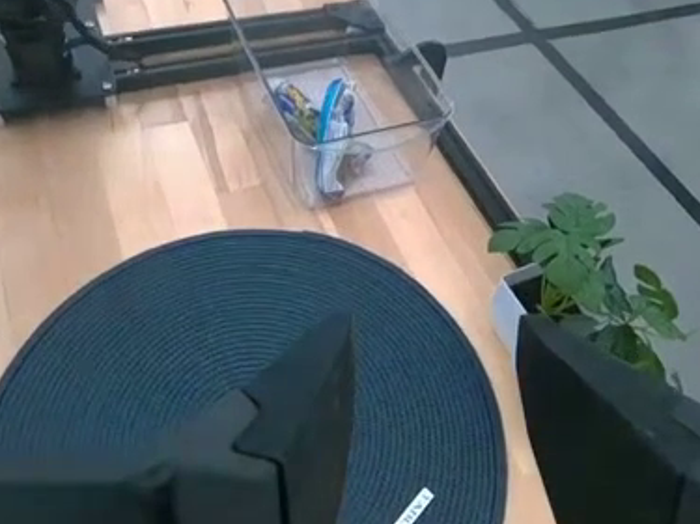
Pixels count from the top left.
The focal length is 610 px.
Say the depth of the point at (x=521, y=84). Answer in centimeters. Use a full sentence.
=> The point at (x=521, y=84) appears at a camera distance of 203.9 cm.
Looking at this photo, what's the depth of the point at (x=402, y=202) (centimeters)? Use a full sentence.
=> Along the camera's viewing axis, the point at (x=402, y=202) is 60.1 cm out.
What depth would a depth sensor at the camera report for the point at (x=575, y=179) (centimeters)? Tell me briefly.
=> The point at (x=575, y=179) is at a depth of 181.6 cm.
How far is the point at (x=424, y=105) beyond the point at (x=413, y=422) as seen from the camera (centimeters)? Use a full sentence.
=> Along the optical axis, the point at (x=424, y=105) lies beyond the point at (x=413, y=422) by 17.9 cm.
